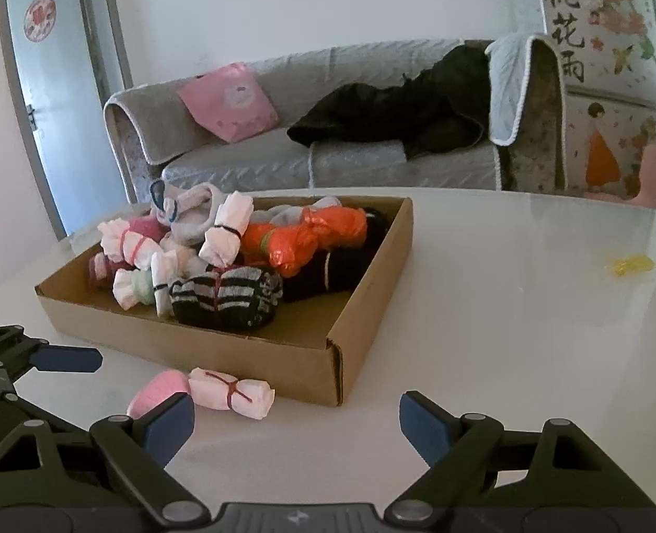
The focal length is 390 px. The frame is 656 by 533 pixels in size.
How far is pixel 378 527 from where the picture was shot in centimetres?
4.9

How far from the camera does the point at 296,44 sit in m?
1.631

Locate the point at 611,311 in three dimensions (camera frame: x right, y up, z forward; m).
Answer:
(0.231, -0.028, 0.252)

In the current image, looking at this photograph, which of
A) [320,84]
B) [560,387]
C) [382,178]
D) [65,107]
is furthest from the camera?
[65,107]

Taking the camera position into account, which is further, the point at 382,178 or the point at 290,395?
the point at 382,178

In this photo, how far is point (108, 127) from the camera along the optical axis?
4.350ft

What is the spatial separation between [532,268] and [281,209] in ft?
0.822

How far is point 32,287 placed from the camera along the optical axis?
450 millimetres

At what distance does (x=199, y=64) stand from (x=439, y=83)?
1294mm

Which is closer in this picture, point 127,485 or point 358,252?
point 127,485

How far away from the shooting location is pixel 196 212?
339 millimetres

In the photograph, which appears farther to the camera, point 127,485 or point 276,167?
point 276,167

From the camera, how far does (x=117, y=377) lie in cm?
25.8

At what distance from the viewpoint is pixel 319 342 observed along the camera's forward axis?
0.267m

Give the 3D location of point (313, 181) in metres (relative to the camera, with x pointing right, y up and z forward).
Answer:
(-0.042, 0.268, 1.203)

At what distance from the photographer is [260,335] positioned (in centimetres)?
28.0

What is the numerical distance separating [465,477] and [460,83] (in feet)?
4.108

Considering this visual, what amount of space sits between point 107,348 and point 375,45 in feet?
5.355

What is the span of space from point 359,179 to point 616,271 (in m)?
0.916

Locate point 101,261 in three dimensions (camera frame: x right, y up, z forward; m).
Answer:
(-0.228, 0.010, 0.348)

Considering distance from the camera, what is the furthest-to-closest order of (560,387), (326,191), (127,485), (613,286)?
(326,191) → (613,286) → (560,387) → (127,485)

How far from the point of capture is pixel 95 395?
0.792 feet

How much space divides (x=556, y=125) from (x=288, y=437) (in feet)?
3.736
